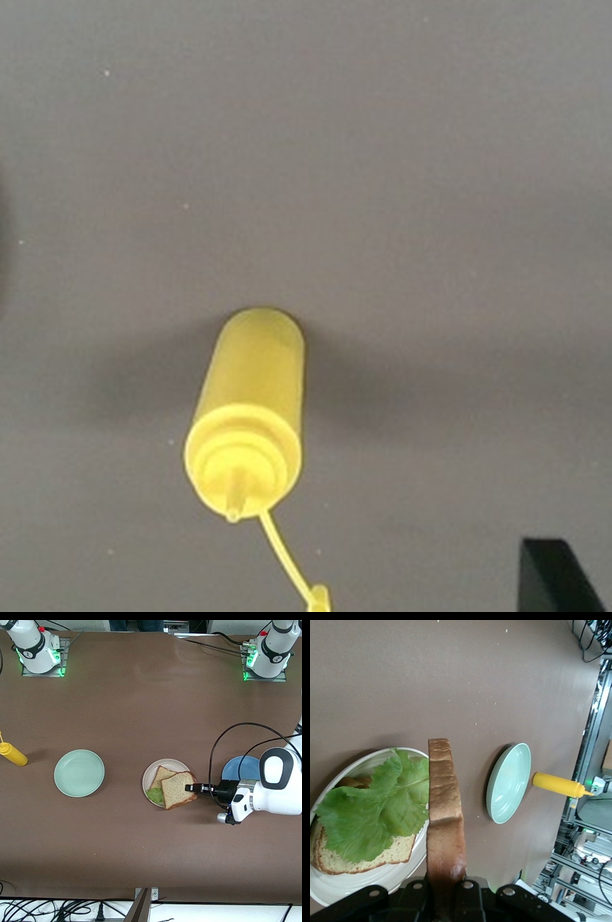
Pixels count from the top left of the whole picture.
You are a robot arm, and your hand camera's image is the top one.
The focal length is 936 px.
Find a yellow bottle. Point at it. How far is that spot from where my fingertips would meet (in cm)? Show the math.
Where the fingertips would meet: at (252, 557), depth ≈ 16.4 cm
Yellow bottle: at (246, 442), depth ≈ 37.0 cm
Ahead = object depth − fingertip depth = 37.0 − 16.4 = 20.6 cm
Right of the fingertips ≈ -1.6 cm
Down from the fingertips ≈ 2.9 cm
Distance = √(ahead² + right² + down²) = √(20.6² + (-1.6)² + 2.9²) = 20.9 cm
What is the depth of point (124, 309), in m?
0.51
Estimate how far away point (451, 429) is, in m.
0.52
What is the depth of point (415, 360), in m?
0.51
